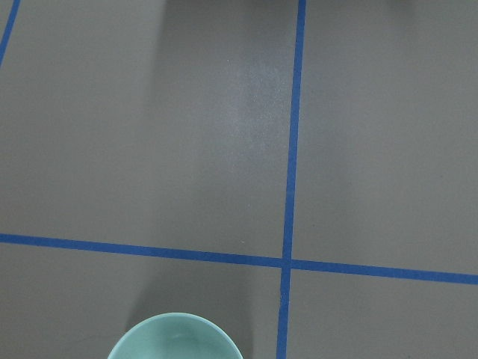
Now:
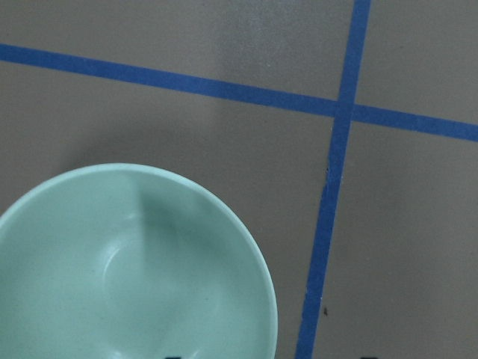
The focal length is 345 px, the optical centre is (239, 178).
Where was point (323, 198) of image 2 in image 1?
[279, 315]
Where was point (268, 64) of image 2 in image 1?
[242, 241]
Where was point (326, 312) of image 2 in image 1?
out of view
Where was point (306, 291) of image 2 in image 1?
out of view
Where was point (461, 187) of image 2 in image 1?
[358, 302]
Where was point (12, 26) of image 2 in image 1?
[107, 232]
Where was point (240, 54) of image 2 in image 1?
[227, 237]
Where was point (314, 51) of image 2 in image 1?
[266, 232]
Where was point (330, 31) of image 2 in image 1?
[274, 220]
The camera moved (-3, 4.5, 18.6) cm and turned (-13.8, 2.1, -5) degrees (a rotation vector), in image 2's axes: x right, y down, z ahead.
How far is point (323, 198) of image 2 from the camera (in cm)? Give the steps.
Same point in image 1: (279, 315)
Lens distortion: small
Corrected for the turn = (279, 315) rotated by (13.8, -2.1, 5) degrees = (256, 228)
Shift in x = 256 − 323 = -67 px
Pixels from centre = 256 − 239 = 17 px
Depth = (focal length × move right − pixels from centre × move ahead) / shift = (345 × (-3) − 17 × 18.6) / (-67) = (-1035 − 316.2) / (-67) = -1351.2 / (-67) = 20.2 cm
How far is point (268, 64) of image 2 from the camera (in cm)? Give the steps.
Same point in image 1: (242, 241)
Lens distortion: small
Corrected for the turn = (242, 241) rotated by (13.8, -2.1, 5) degrees = (228, 157)
Shift in y = 157 − 64 = 93 px
Pixels from centre = 157 − 178 = -21 px
Depth = (focal length × move down − pixels from centre × move ahead) / shift = (345 × 4.5 − (-21) × 18.6) / 93 = (1552.5 − (-390.6)) / 93 = 1943.1 / 93 = 20.9 cm
